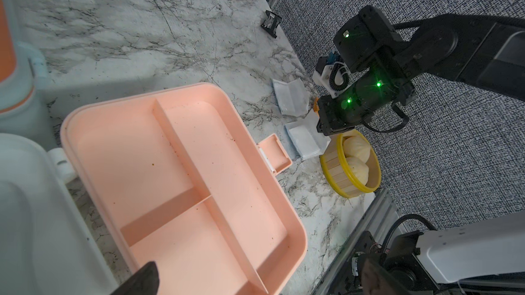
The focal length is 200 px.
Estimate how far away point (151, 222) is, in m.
0.17
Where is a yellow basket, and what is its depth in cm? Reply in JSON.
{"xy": [339, 175], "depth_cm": 47.6}
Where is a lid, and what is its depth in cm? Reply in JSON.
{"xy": [36, 277], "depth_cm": 13.0}
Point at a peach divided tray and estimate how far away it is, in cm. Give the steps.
Pixel: (175, 171)
Edges: (117, 245), (285, 152)
Size in pixels = sqrt((285 - 117)^2 + (245 - 152)^2) = 192 px
Physical size: about 19.3 cm
Distance = focal length * physical size / size in pixels = 200 * 19.3 / 192 = 20.1 cm
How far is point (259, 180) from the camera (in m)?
0.24
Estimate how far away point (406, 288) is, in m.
0.34
